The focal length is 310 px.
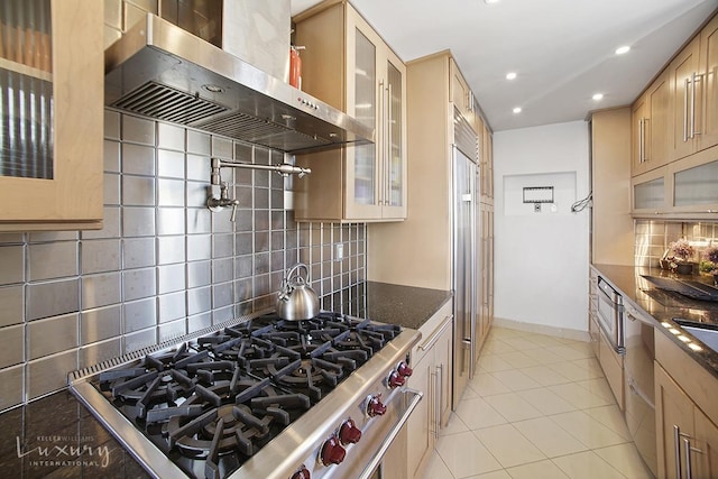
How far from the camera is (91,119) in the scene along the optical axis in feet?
2.04

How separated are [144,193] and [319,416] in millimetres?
870

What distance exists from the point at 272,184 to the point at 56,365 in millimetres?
963

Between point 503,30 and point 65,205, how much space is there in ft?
6.87

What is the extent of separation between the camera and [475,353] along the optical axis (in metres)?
2.59

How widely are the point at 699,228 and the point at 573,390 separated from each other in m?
1.64

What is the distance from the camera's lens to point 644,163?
2666mm

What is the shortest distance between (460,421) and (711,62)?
100.0 inches

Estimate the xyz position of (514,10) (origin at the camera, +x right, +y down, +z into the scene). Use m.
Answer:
(0.78, -1.15, 1.56)

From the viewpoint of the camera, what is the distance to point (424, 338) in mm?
1463

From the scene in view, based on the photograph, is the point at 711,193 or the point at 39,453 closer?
the point at 39,453

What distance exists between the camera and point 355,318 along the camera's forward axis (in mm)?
1452

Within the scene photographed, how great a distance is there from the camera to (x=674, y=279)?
7.54 feet

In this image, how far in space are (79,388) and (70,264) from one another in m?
0.34

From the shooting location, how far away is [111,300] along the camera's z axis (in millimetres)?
940

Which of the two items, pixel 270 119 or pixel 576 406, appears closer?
pixel 270 119

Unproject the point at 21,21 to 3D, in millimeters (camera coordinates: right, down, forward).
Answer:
(-616, -398, 566)

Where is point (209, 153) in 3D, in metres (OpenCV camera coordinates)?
(-0.58, -0.33, 1.19)

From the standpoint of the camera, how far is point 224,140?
4.10 feet

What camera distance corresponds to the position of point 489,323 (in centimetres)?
363

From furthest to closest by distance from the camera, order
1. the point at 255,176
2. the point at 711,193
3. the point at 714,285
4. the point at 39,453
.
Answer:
1. the point at 714,285
2. the point at 711,193
3. the point at 255,176
4. the point at 39,453

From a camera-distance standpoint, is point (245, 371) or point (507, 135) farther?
point (507, 135)

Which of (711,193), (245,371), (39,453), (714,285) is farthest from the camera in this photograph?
(714,285)
